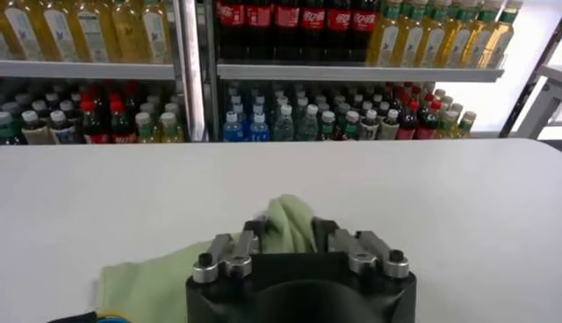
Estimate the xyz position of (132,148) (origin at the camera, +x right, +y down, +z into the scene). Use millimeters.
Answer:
(-139, -13, 262)

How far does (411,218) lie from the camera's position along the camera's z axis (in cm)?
22.4

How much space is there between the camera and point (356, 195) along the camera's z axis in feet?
0.79

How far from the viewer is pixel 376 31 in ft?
2.64

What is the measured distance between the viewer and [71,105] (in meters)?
0.78

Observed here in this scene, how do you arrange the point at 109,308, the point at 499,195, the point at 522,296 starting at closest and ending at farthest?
the point at 109,308
the point at 522,296
the point at 499,195

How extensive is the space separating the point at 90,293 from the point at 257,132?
694 mm

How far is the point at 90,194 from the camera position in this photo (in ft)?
0.70

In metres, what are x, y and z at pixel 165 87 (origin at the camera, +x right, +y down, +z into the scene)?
(-0.382, -0.243, 0.922)

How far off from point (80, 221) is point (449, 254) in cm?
25.5

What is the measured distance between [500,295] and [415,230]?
61mm

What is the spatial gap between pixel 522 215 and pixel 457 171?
62mm

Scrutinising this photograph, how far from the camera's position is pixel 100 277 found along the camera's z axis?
0.16m

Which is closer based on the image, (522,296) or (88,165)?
(522,296)

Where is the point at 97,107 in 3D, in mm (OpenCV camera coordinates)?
(-510, -152, 781)

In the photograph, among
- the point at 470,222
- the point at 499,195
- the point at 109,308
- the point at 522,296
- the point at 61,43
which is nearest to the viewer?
the point at 109,308

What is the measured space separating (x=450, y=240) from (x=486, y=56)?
0.90 metres

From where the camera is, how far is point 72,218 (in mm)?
195

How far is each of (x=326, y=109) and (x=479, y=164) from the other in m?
0.62

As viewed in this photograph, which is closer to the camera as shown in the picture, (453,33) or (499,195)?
(499,195)

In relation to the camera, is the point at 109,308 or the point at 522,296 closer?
the point at 109,308

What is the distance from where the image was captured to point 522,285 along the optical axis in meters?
0.18

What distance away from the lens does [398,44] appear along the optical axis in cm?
82.2
